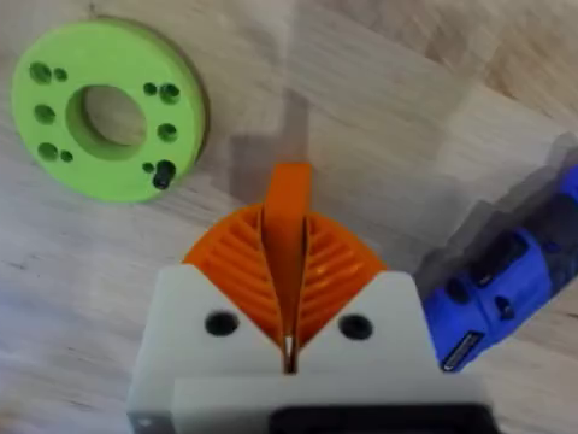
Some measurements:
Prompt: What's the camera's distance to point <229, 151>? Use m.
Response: The depth is 0.240 meters.

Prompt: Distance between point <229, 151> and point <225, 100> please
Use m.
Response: Around 0.028 meters.

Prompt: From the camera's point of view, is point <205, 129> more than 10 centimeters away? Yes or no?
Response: Yes.

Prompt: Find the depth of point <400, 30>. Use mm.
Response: 212 millimeters, roughly.

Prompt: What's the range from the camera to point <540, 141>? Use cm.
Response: I'd say 24.5 centimeters.

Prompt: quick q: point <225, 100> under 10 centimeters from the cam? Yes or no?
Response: No.

